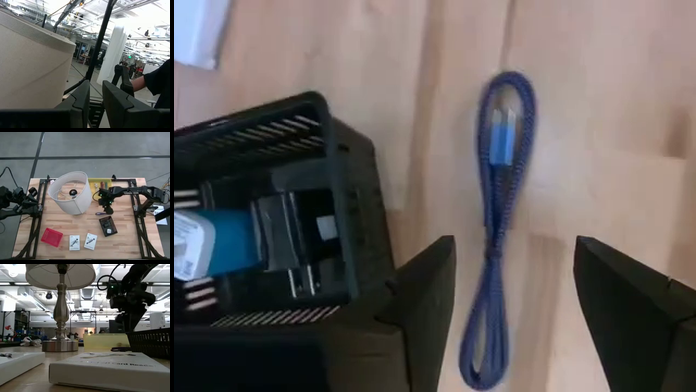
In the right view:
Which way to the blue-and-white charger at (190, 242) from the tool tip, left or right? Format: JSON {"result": "left"}
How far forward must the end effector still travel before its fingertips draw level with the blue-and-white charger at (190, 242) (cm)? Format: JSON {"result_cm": 6.4}
